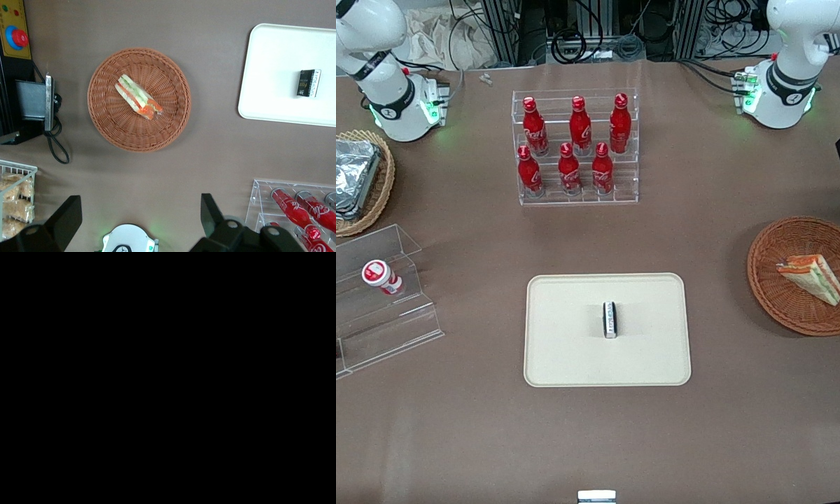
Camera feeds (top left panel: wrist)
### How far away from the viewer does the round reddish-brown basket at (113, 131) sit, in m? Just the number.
0.621

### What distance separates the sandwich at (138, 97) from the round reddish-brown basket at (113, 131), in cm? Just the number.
16.4

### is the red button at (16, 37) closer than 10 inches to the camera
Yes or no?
No

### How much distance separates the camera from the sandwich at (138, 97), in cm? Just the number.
52.0

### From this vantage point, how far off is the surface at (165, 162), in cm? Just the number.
67.5

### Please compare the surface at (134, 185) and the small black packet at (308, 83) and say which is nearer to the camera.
small black packet at (308, 83)

